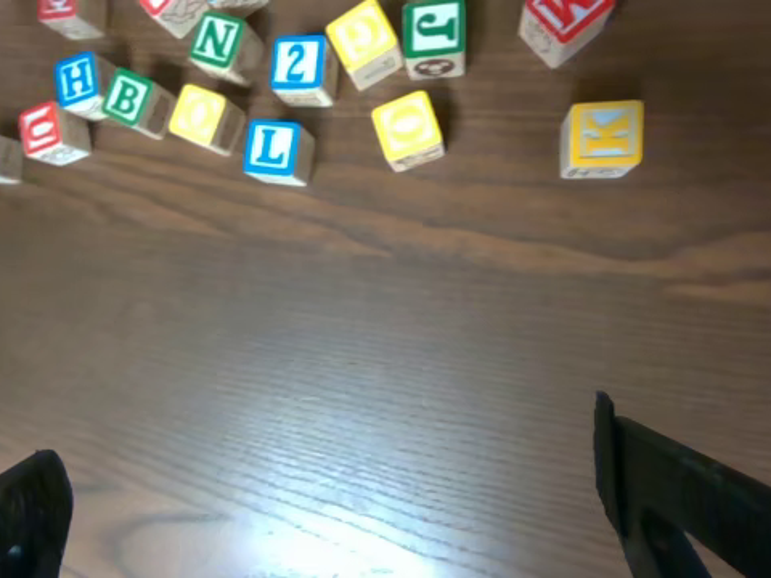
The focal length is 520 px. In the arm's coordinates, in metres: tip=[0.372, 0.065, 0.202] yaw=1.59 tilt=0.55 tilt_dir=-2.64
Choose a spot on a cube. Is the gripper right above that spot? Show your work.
Cube: at (603, 126)
Going straight down, the gripper lands at: (419, 367)
Gap right in the picture ≈ 0.089 m
Gap up in the picture ≈ 0.118 m
Picture right, in the arm's axes = (cos(yaw), sin(yaw)) = (cos(1.59), sin(1.59)) = (-0.019, 1.000)
Picture up, in the arm's axes = (-sin(yaw), cos(yaw)) = (-1.000, -0.019)
Move = gap right * picture right + gap up * picture up = 0.089 * (-0.019, 1.000) + 0.118 * (-1.000, -0.019) = (-0.120, 0.087) m
Goal = tip + move = (0.372, 0.065) + (-0.120, 0.087) = (0.252, 0.152) m
Length of the move = sqrt((-0.120)^2 + 0.087^2) = 0.148 m
Lined up (within 0.02 m)? 0.148 >= 0.02, so no
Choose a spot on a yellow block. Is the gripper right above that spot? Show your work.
Yellow block: at (199, 103)
Going straight down, the gripper lands at: (419, 367)
Gap right in the picture ≈ -0.120 m
Gap up in the picture ≈ 0.152 m
Picture right, in the arm's axes = (cos(yaw), sin(yaw)) = (cos(1.59), sin(1.59)) = (-0.019, 1.000)
Picture up, in the arm's axes = (-sin(yaw), cos(yaw)) = (-1.000, -0.019)
Move = gap right * picture right + gap up * picture up = -0.120 * (-0.019, 1.000) + 0.152 * (-1.000, -0.019) = (-0.150, -0.123) m
Goal = tip + move = (0.372, 0.065) + (-0.150, -0.123) = (0.222, -0.058) m
Length of the move = sqrt((-0.150)^2 + (-0.123)^2) = 0.194 m
Lined up (within 0.02 m)? 0.194 >= 0.02, so no
